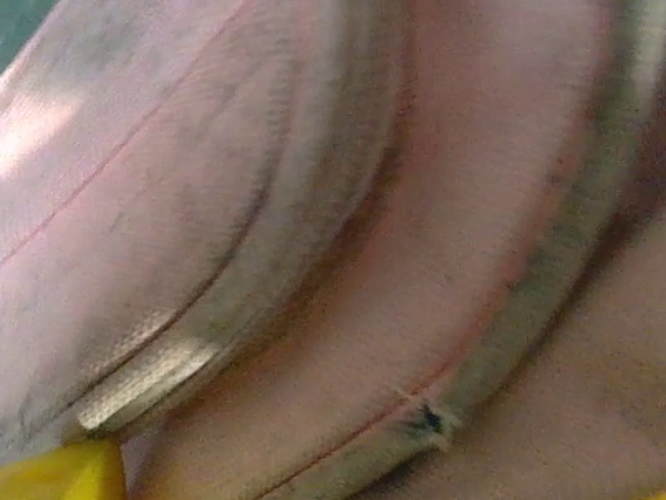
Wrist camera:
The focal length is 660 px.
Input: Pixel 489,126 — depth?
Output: Approx. 7.6 cm.
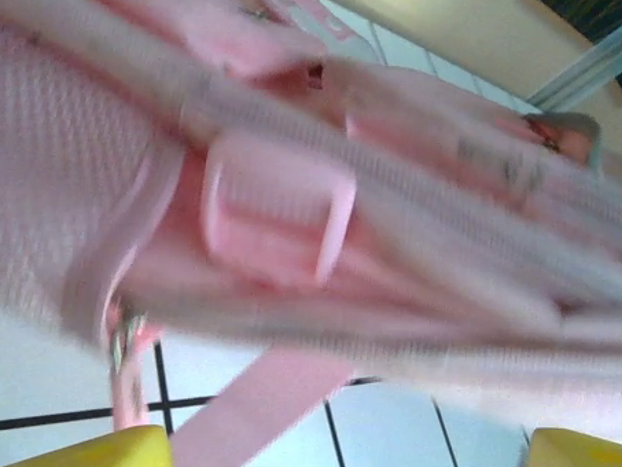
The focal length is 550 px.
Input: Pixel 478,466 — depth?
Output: Approx. 37.3 cm.
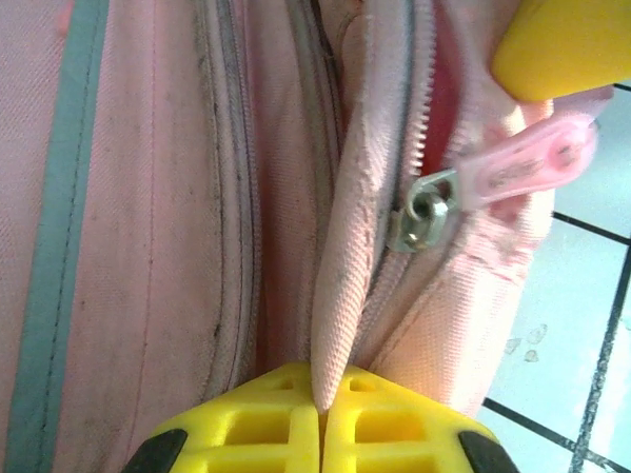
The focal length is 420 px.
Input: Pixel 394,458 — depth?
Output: Approx. 5.9 cm.
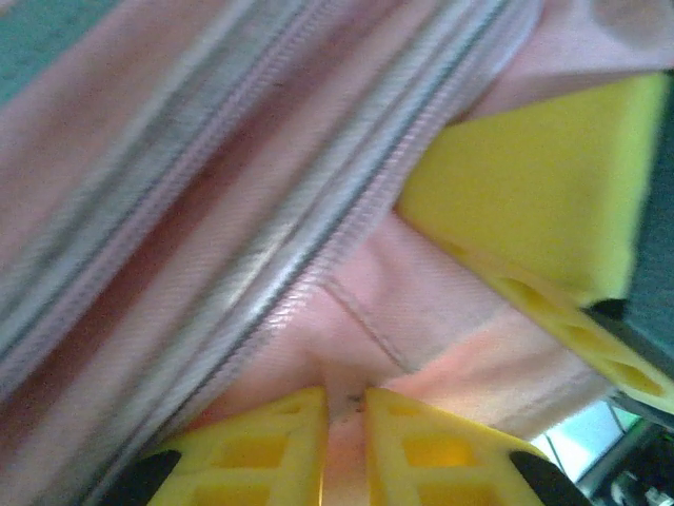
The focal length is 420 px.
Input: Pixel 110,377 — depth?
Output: Approx. 6.8 cm.
